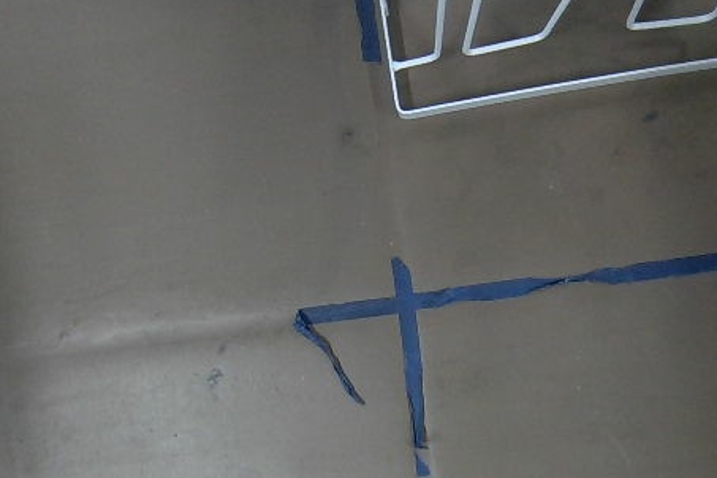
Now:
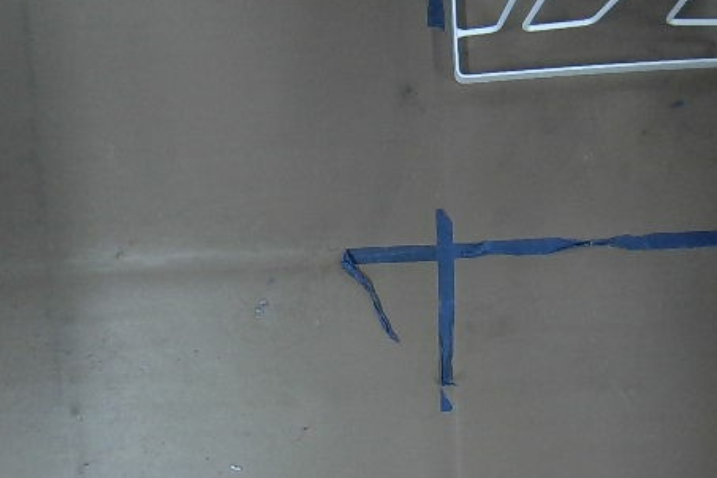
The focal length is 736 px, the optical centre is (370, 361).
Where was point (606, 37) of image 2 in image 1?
[561, 52]
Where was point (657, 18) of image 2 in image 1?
[616, 24]
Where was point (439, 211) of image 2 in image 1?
[395, 260]
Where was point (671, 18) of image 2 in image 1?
[632, 22]
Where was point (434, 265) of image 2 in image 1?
[395, 318]
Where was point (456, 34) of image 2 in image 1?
[392, 67]
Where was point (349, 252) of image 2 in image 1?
[301, 312]
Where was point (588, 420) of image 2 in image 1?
[581, 476]
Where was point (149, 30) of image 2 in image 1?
[72, 97]
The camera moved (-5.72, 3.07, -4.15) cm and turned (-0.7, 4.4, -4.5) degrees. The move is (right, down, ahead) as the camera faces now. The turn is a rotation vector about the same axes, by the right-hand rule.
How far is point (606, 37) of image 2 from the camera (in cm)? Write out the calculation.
Match in image 1: (561, 52)
Lens distortion: small
With the camera's turn undone = (561, 52) rotated by (0.7, -4.4, 4.5) degrees = (526, 61)
Parallax in x = 526 − 606 = -80 px
Pixels from centre = 526 − 370 = 156 px
Depth = (focal length × move right − pixels from centre × move ahead) ÷ parallax = (736 × (-5.72) − 156 × (-4.15)) ÷ (-80) = (-4209.92 − (-647.4)) ÷ (-80) = -3562.52 ÷ (-80) = 44.5 cm
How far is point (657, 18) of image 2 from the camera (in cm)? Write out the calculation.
Match in image 1: (616, 24)
Lens distortion: small
With the camera's turn undone = (616, 24) rotated by (0.7, -4.4, 4.5) degrees = (581, 39)
Parallax in x = 581 − 657 = -76 px
Pixels from centre = 581 − 370 = 211 px
Depth = (focal length × move right − pixels from centre × move ahead) ÷ parallax = (736 × (-5.72) − 211 × (-4.15)) ÷ (-76) = (-4209.92 − (-875.65)) ÷ (-76) = -3334.27 ÷ (-76) = 43.9 cm
